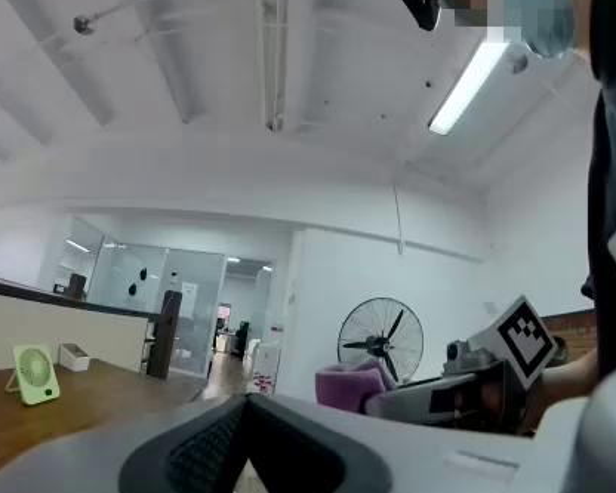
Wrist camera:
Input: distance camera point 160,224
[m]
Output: Around 3.73 m
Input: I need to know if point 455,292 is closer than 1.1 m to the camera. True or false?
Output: False
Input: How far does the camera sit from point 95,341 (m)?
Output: Around 0.72 m
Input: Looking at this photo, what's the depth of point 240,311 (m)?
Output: Around 4.24 m
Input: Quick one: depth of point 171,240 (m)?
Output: Around 3.88 m
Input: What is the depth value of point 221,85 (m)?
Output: Around 2.33 m
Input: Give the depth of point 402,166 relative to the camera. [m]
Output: Around 3.07 m
